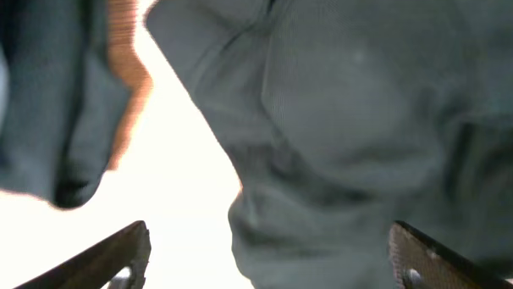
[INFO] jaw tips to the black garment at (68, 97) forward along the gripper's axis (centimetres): 9
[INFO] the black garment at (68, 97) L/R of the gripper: left
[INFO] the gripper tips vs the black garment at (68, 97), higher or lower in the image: lower
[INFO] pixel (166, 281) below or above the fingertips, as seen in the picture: below
